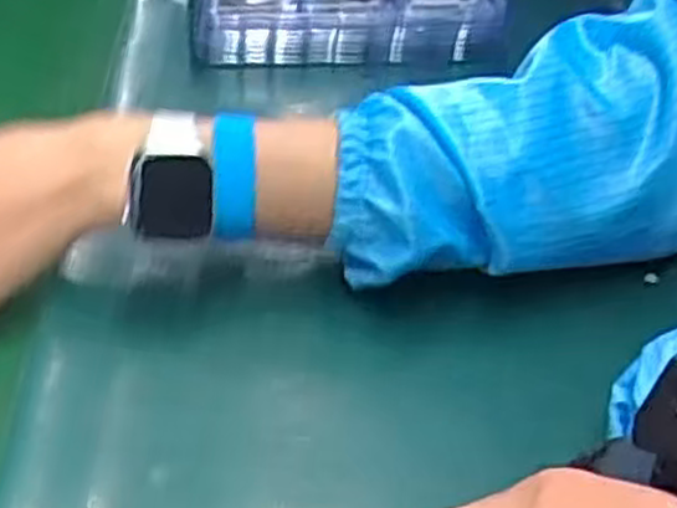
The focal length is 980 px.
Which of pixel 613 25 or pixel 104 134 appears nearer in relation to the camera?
pixel 104 134

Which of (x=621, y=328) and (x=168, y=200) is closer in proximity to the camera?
(x=168, y=200)

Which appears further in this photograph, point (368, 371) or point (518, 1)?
point (518, 1)

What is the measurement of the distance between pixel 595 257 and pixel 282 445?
180mm

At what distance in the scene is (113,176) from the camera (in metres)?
0.432

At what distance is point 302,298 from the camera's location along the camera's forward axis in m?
0.505

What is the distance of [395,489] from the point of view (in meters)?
0.406

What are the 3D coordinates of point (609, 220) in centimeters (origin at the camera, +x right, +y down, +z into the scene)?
(12.4, -1.5, 47.1)

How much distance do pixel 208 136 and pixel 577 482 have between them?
0.252 metres

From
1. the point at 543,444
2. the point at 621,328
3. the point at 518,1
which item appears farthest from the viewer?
the point at 518,1

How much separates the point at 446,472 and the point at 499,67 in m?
0.359

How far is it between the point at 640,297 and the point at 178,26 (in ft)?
1.259

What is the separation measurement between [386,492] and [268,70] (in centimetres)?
33.4

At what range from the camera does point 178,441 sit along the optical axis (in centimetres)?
41.6

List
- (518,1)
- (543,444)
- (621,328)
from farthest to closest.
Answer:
(518,1)
(621,328)
(543,444)

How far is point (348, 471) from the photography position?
41.1 centimetres

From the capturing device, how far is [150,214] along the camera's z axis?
1.445 feet

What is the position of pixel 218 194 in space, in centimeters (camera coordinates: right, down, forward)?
(-5.5, -2.7, 44.3)

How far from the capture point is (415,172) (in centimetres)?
44.5

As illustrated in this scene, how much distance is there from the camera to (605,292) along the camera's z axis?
0.509 metres

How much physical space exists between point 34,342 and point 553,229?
24.3 centimetres

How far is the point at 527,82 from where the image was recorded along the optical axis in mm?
454

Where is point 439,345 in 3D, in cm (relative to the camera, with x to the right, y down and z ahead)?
(4.8, 4.4, 48.2)
